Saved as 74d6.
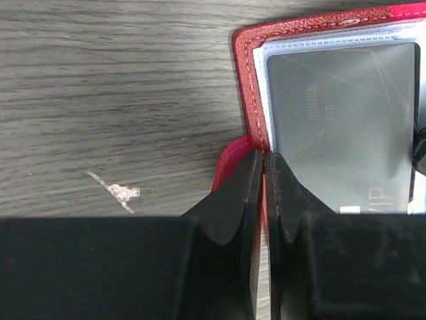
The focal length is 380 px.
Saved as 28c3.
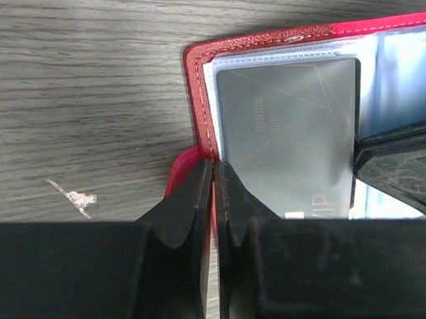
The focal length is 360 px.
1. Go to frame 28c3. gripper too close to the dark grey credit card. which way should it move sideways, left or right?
Left.
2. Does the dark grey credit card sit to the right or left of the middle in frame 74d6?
Right.
